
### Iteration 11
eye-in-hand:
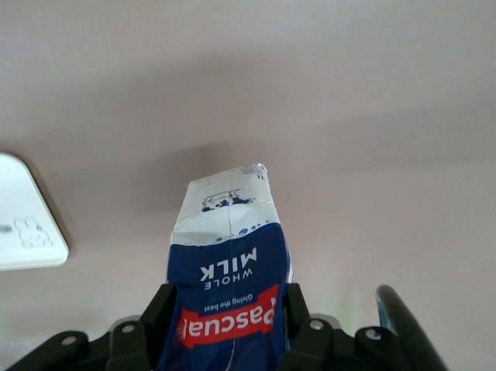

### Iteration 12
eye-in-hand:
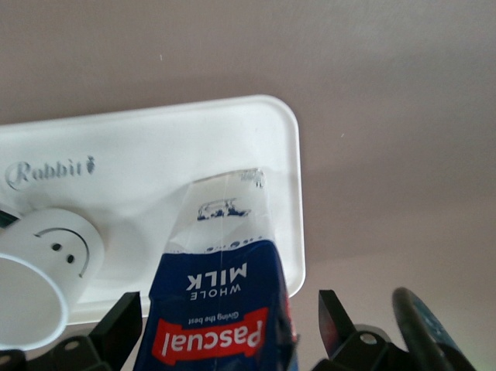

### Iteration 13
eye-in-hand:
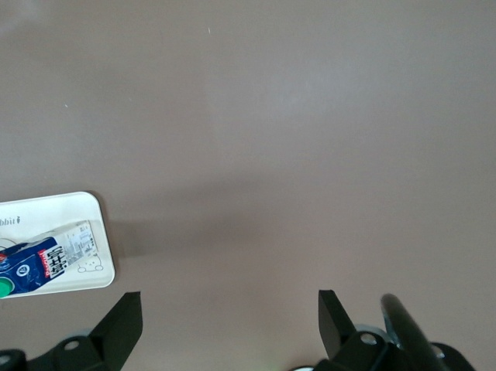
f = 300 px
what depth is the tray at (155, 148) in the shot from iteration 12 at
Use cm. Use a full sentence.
Measured from the camera, the tray at (155, 148) in the shot from iteration 12 is 26.7 cm away.
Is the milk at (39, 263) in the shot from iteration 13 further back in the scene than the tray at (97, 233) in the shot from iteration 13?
nope
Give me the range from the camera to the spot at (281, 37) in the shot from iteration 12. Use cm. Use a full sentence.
The camera sees the spot at (281, 37) in the shot from iteration 12 at a depth of 24.7 cm.
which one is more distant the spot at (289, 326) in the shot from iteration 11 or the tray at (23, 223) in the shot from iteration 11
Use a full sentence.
Between the spot at (289, 326) in the shot from iteration 11 and the tray at (23, 223) in the shot from iteration 11, the one lying at greater depth is the tray at (23, 223) in the shot from iteration 11.
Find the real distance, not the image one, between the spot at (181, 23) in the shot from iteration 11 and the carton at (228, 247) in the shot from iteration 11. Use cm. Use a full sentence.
A straight line from the spot at (181, 23) in the shot from iteration 11 to the carton at (228, 247) in the shot from iteration 11 would be 32.9 cm long.
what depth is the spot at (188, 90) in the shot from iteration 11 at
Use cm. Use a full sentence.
The range from the camera to the spot at (188, 90) in the shot from iteration 11 is 40.6 cm.
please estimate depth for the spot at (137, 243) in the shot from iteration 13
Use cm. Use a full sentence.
The picture puts the spot at (137, 243) in the shot from iteration 13 at a depth of 65.3 cm.
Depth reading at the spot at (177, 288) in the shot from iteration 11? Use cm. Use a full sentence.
The distance from the camera to the spot at (177, 288) in the shot from iteration 11 is 15.1 cm.
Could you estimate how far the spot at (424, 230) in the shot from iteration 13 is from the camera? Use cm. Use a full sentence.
The distance from the camera to the spot at (424, 230) in the shot from iteration 13 comes out to 61.5 cm.
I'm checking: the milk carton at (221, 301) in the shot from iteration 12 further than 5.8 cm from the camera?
yep
